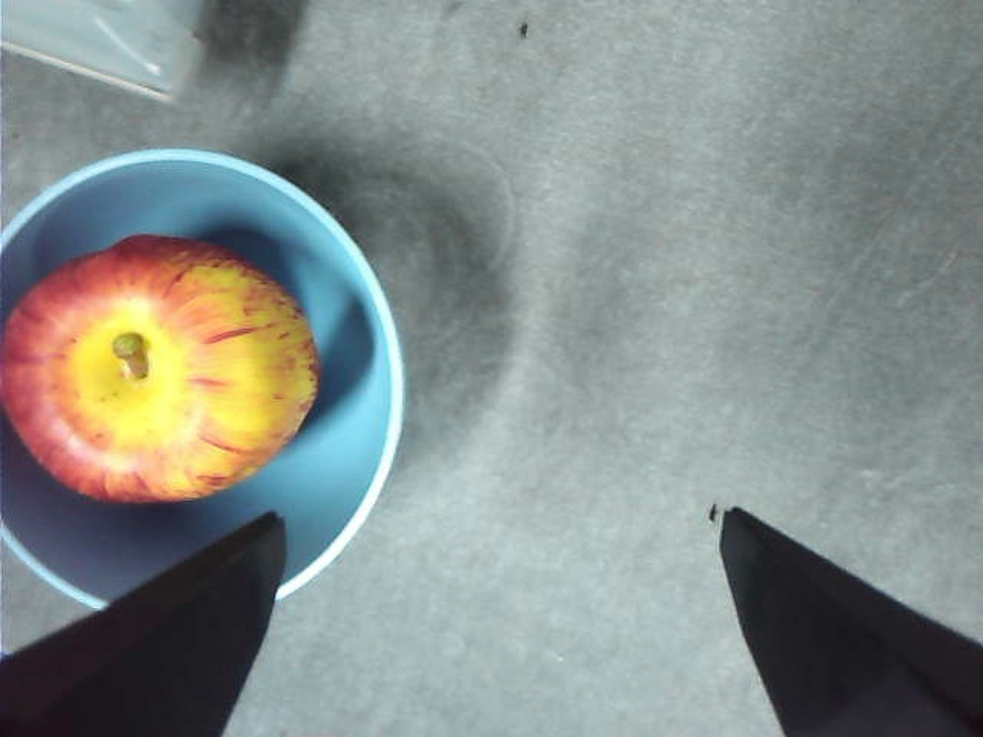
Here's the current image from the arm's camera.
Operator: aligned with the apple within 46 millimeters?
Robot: no
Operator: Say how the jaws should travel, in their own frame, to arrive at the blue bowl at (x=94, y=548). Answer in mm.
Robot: left: 111; down: 42; forward: 54
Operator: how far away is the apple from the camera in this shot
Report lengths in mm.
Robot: 171
